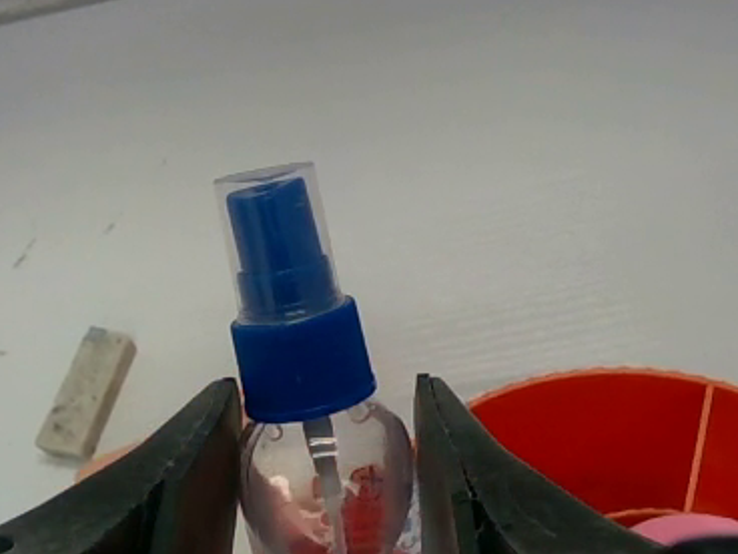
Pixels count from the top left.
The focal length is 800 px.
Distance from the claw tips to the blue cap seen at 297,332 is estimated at three centimetres.
